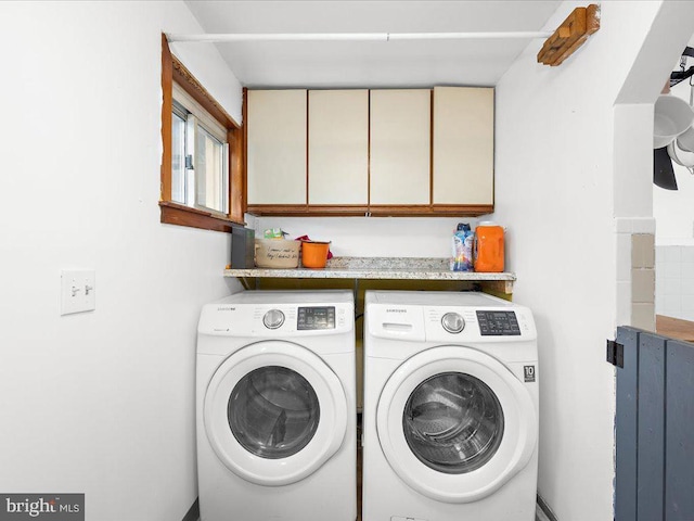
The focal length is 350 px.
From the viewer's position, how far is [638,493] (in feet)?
3.55

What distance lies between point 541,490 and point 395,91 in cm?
237

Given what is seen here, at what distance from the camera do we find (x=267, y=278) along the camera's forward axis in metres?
2.49

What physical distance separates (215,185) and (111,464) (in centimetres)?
164

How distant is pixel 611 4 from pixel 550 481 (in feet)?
6.37

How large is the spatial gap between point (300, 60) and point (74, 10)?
4.15ft

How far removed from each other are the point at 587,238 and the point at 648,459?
75 centimetres

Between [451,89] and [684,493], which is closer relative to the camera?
[684,493]

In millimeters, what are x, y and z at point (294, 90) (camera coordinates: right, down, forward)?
(-346, -1118, 2303)

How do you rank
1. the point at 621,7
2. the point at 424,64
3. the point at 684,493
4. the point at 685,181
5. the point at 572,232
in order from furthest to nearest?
the point at 685,181
the point at 424,64
the point at 572,232
the point at 621,7
the point at 684,493

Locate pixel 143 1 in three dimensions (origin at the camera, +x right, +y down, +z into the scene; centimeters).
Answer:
(-72, -92, 125)

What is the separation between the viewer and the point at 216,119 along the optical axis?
2135 mm

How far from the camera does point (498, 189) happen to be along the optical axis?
2.24 m

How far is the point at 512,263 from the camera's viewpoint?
81.4 inches

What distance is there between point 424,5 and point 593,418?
1847 millimetres

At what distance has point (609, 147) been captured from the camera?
4.01ft

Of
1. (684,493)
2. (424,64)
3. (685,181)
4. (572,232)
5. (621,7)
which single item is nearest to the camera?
(684,493)

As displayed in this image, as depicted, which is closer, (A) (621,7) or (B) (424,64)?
(A) (621,7)

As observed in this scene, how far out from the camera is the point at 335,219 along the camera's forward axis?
102 inches

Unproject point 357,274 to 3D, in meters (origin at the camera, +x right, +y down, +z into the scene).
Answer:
(0.06, 0.08, 2.07)

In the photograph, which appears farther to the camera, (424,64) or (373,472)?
(424,64)

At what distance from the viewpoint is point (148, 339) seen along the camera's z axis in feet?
4.19

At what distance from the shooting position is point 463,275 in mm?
2041
